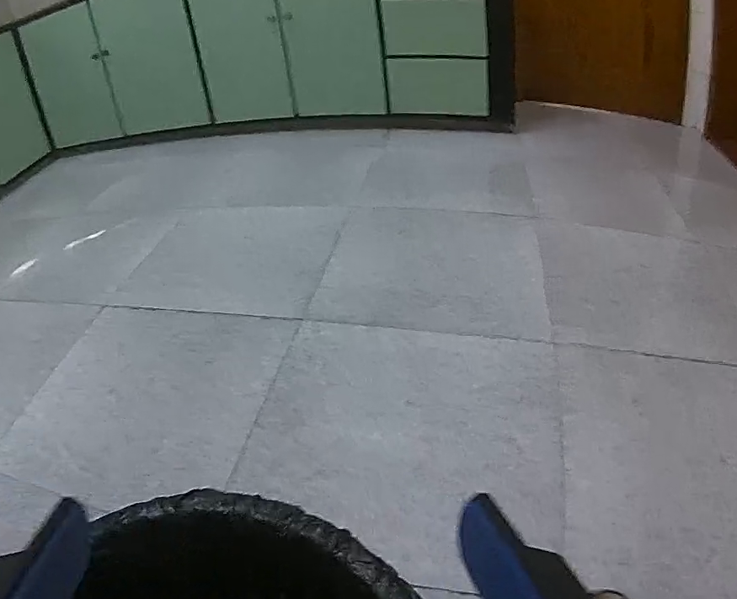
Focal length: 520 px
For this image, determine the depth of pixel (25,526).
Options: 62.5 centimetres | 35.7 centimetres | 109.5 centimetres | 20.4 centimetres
62.5 centimetres
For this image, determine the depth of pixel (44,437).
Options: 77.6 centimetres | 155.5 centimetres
77.6 centimetres
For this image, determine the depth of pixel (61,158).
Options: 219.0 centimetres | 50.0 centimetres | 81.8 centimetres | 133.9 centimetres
219.0 centimetres
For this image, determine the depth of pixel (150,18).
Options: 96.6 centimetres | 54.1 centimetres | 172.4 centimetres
172.4 centimetres
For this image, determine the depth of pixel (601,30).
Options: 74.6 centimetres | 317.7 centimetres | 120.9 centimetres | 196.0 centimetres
196.0 centimetres
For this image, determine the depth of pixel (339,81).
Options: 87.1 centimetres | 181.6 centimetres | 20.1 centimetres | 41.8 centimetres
181.6 centimetres
